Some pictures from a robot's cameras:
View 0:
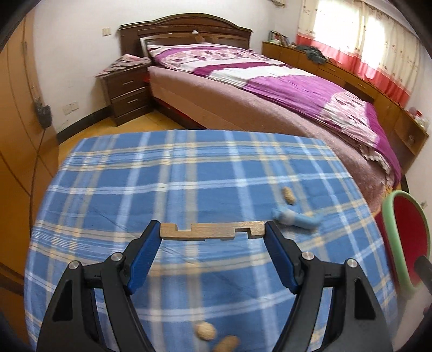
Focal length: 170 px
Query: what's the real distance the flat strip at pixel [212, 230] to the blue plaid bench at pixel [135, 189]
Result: Between the flat strip at pixel [212, 230] and the blue plaid bench at pixel [135, 189], the distance is 14.0 centimetres.
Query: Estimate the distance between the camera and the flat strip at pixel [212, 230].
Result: The distance from the camera to the flat strip at pixel [212, 230] comes out to 11.2 centimetres.
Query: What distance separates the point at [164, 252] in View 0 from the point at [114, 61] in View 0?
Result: The estimated distance from the point at [114, 61] in View 0 to the point at [164, 252] in View 0 is 181.6 centimetres.
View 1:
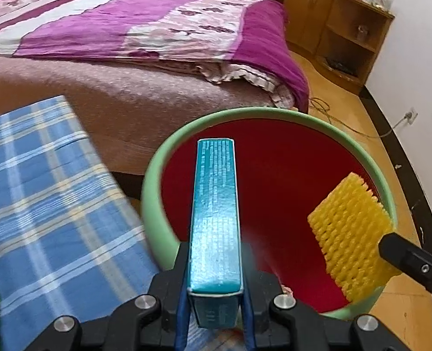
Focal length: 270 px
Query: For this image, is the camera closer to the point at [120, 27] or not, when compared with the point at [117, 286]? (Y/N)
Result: N
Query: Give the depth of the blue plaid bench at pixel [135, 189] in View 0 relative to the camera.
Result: The camera depth at the blue plaid bench at pixel [135, 189] in View 0 is 20.4 centimetres.
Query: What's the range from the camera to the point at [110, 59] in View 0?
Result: In camera coordinates, the point at [110, 59] in View 0 has a depth of 108.7 centimetres.
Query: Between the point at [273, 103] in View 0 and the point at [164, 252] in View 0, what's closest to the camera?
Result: The point at [273, 103] in View 0 and the point at [164, 252] in View 0 differ in depth, and the closer of them is the point at [164, 252] in View 0.
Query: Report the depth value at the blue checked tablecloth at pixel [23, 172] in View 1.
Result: The blue checked tablecloth at pixel [23, 172] in View 1 sits 22.8 centimetres from the camera.
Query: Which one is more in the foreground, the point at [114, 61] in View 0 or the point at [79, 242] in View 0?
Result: From the camera's viewpoint, the closer of the point at [114, 61] in View 0 and the point at [79, 242] in View 0 is the point at [79, 242] in View 0.
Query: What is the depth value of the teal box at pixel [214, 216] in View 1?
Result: The distance from the camera to the teal box at pixel [214, 216] in View 1 comes out to 11.3 centimetres.
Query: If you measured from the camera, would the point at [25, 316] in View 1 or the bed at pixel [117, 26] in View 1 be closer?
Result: Between the point at [25, 316] in View 1 and the bed at pixel [117, 26] in View 1, the one more in the foreground is the point at [25, 316] in View 1.
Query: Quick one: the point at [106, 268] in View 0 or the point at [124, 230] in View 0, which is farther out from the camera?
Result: Comparing the point at [124, 230] in View 0 with the point at [106, 268] in View 0, the object at greater depth is the point at [124, 230] in View 0.
